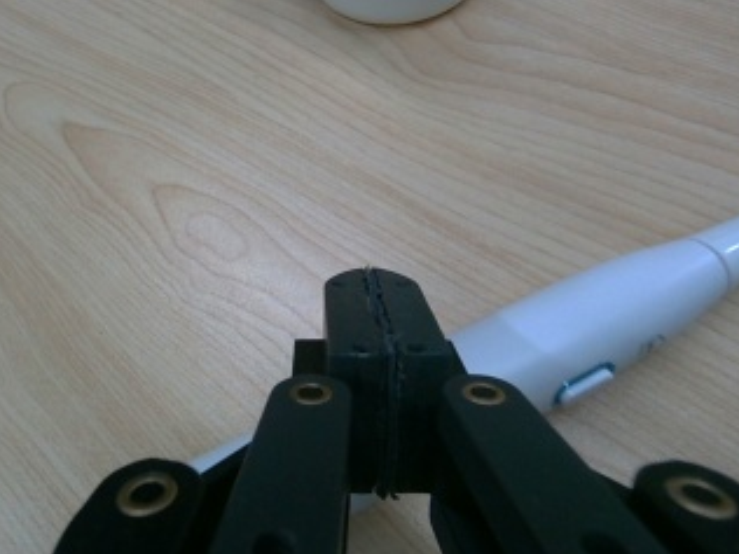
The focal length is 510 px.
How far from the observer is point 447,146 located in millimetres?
169

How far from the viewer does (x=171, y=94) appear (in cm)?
19.1

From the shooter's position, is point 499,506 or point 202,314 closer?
point 499,506

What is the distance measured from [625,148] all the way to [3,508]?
0.667ft

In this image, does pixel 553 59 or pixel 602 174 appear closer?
pixel 602 174

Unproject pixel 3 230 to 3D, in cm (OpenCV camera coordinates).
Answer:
(-12.6, -1.6, 16.4)

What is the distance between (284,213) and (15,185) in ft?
0.340

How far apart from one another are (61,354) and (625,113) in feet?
0.623

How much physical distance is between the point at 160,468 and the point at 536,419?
0.157ft

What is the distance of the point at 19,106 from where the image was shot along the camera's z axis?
19.4cm

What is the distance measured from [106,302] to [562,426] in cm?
13.1

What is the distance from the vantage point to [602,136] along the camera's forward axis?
167mm

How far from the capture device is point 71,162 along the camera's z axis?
0.177 m

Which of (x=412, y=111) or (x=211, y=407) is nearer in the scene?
(x=211, y=407)

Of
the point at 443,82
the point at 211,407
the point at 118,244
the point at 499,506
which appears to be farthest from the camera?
the point at 443,82

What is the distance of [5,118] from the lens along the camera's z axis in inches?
7.54

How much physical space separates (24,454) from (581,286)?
0.495 feet

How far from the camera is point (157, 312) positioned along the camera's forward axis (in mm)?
145

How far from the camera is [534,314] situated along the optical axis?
105mm

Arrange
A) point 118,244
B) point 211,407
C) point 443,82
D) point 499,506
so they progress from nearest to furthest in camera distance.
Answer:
point 499,506, point 211,407, point 118,244, point 443,82

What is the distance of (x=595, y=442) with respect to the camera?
0.403 ft

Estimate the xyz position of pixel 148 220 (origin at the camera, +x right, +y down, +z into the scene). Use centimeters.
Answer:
(-7.3, -1.9, 16.2)

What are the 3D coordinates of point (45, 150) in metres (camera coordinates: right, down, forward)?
(-0.123, -0.048, 0.181)
